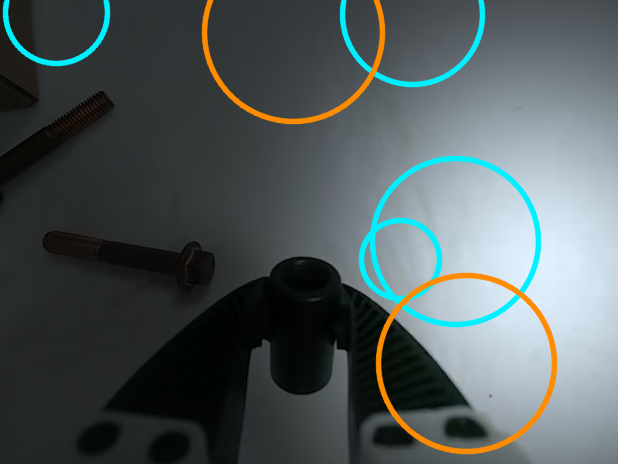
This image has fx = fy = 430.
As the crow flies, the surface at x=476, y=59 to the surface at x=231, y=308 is 15.1 cm.
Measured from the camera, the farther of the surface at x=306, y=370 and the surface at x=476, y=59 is the surface at x=476, y=59.
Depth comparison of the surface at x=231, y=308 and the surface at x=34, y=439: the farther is the surface at x=34, y=439.
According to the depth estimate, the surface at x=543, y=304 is 17.7 cm from the camera.
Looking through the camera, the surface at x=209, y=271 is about 17.6 cm away.
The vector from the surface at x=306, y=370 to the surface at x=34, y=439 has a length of 13.4 cm.
